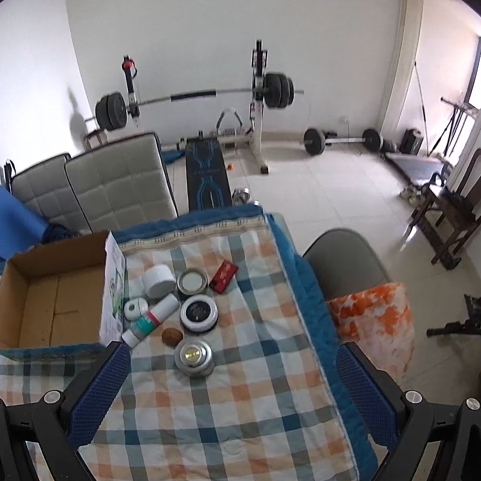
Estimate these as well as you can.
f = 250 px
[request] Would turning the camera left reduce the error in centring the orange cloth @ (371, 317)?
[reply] No
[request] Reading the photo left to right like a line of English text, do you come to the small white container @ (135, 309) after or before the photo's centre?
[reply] Before
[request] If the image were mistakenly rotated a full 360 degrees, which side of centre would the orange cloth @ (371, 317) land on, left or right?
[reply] Right
